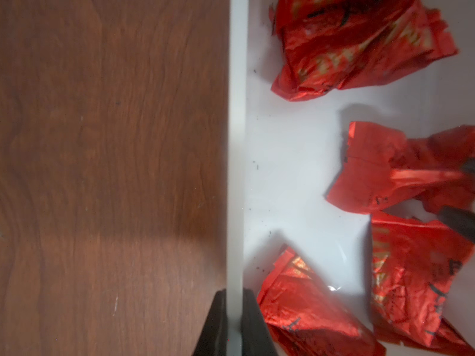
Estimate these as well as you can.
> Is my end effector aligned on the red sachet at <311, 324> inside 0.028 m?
No
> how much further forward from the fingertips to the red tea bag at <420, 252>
Estimated 4 cm.
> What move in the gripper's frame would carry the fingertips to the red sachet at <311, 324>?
Go 5 cm to the right, 5 cm down and 1 cm forward.
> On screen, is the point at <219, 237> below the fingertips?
No.
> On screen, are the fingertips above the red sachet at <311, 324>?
Yes.
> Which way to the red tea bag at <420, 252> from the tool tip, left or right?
Right.
